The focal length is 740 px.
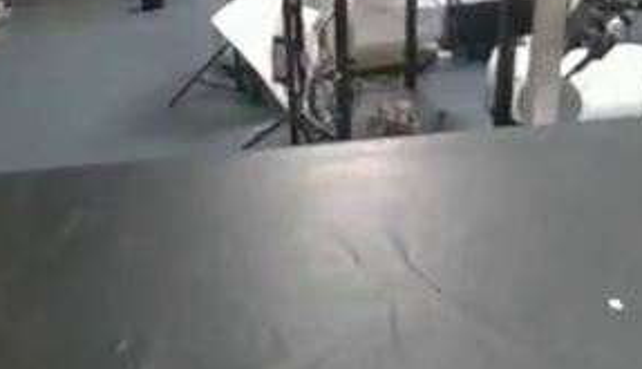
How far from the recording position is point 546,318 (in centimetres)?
37.4

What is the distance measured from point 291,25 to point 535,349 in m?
1.976

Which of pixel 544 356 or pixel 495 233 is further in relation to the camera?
pixel 495 233

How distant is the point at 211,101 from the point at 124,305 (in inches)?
121.48

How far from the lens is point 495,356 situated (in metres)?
0.349

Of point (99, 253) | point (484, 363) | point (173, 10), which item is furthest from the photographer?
point (173, 10)

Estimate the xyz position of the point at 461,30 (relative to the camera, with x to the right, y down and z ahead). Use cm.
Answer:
(66.8, -75.1, 387.8)

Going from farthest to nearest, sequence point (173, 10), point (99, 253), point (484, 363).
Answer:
1. point (173, 10)
2. point (99, 253)
3. point (484, 363)

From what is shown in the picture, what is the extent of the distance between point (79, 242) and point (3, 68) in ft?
14.078

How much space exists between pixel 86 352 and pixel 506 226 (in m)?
0.256

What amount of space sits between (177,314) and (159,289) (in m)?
0.030

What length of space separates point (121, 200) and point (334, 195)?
0.151 m

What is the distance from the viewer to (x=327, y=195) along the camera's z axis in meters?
0.510

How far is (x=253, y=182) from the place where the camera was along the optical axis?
53.5cm

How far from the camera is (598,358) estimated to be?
34.6 centimetres

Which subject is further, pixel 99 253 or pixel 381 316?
pixel 99 253

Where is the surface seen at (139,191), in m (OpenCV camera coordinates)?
(-0.133, 0.005, 0.529)

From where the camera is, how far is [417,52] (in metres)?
3.643

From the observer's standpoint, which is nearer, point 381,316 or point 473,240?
point 381,316

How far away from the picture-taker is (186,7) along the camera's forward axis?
18.091 ft

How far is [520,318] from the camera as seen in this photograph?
374mm

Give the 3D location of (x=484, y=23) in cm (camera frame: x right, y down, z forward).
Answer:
(76.7, -77.3, 384.6)

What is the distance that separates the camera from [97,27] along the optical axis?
16.726ft
